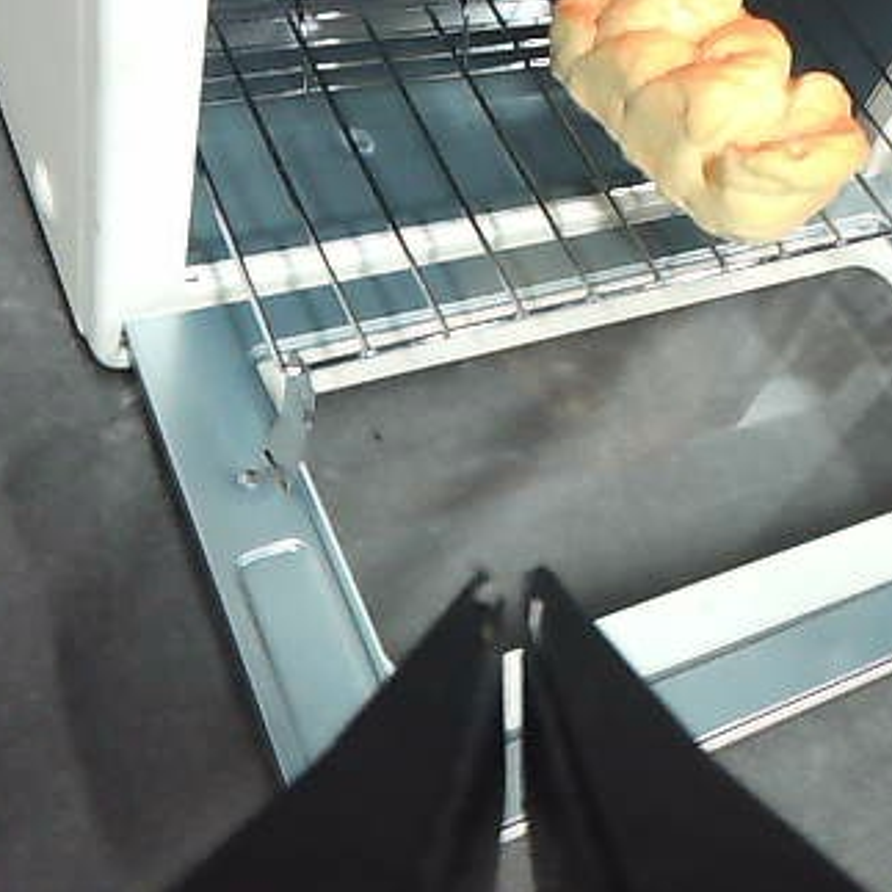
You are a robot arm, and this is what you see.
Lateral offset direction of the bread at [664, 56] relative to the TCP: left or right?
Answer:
Right
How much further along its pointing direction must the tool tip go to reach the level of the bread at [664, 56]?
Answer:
Roughly 10.0 inches
